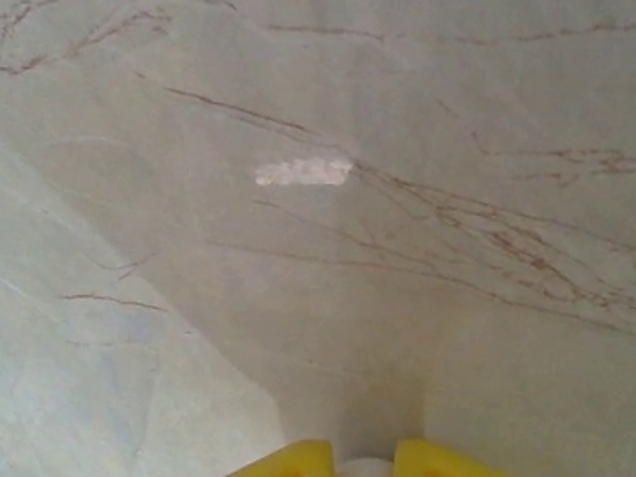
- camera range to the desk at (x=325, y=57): 6.8 cm
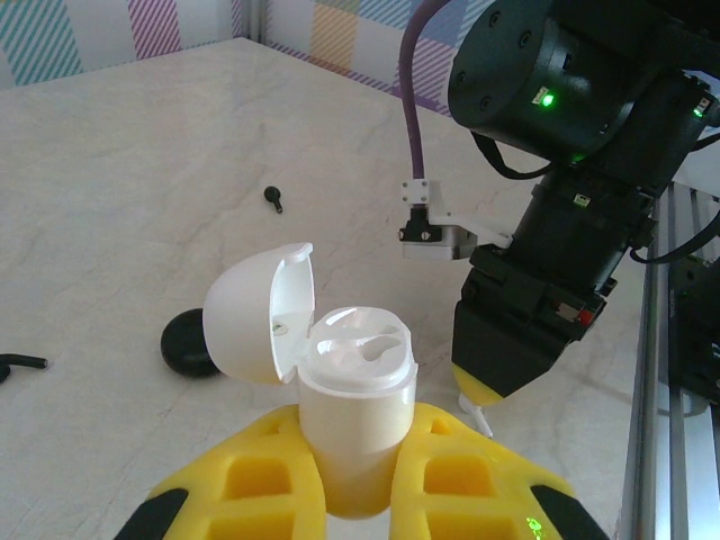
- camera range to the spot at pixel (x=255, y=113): 56.8 cm
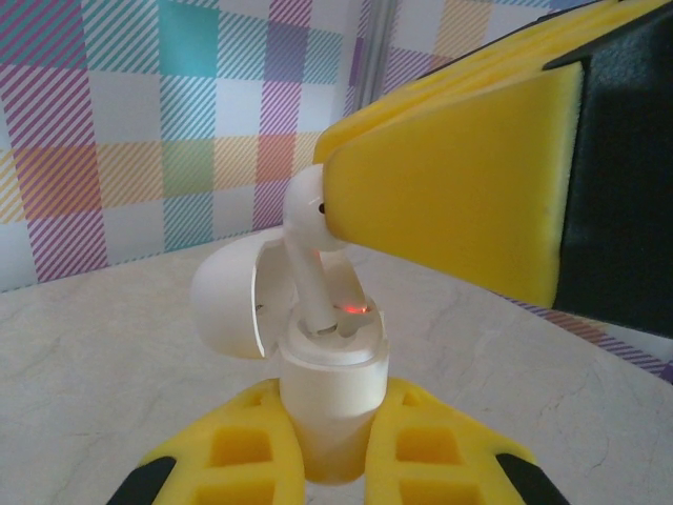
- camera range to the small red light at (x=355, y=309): 8.3 cm
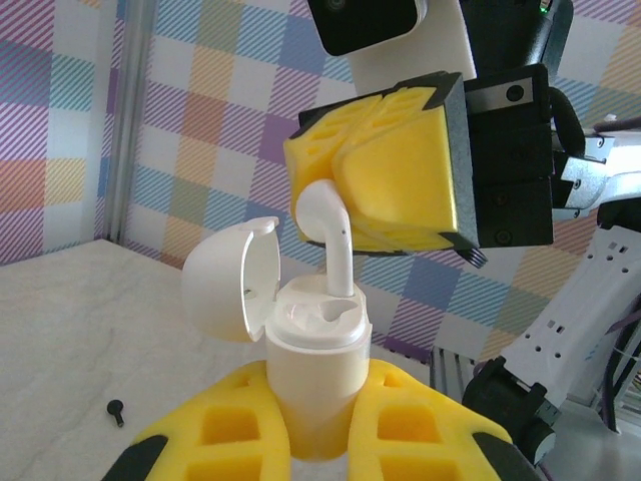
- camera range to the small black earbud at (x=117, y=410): 41.8 cm
